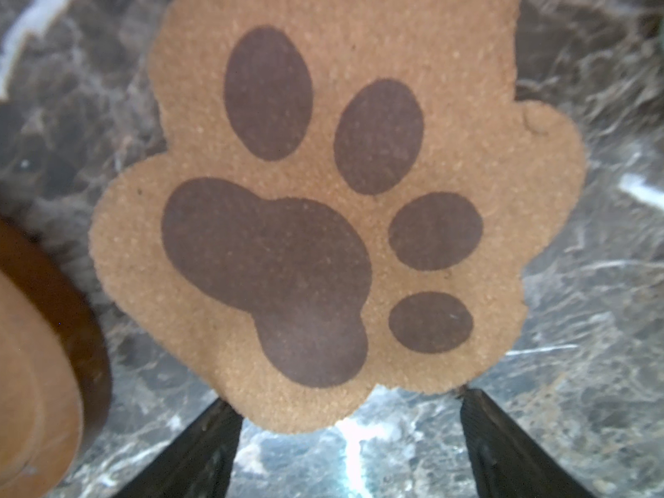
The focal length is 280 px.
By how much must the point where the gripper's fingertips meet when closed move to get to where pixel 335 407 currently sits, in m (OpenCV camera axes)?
(-0.005, 0.000, -0.001)

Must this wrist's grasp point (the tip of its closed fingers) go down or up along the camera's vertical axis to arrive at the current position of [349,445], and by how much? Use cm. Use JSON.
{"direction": "down", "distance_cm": 1.9}

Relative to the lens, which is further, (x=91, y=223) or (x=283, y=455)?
(x=283, y=455)

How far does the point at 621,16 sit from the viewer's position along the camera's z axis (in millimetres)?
61

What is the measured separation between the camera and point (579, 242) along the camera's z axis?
7.8 cm

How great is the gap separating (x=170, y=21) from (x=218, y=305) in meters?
0.065

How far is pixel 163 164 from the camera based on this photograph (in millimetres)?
72

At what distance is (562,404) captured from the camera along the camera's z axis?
9.7 cm

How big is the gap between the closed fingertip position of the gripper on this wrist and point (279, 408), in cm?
2.3

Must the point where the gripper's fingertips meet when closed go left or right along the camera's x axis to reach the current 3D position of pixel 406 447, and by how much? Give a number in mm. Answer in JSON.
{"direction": "right", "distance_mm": 22}

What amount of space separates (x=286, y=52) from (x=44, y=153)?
0.066 meters

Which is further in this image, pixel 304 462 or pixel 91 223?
pixel 304 462

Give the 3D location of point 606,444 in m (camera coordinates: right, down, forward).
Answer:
(0.108, 0.072, 0.102)

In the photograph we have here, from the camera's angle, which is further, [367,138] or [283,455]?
[283,455]

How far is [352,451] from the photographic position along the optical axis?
0.105 m

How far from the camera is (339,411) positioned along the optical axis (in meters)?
0.094

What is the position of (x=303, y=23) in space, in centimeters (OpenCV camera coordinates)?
(-0.6, -4.7, 6.2)

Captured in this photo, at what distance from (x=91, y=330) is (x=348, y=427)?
87 mm

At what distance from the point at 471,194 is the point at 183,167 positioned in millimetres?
73

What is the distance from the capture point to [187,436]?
2.94 inches

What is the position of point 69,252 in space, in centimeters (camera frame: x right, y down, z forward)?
(-7.3, 0.1, 8.4)

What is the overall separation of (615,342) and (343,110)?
0.114m

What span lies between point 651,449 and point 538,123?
13.6 centimetres

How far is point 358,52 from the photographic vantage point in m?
0.063

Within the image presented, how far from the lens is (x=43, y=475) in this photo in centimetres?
9.6
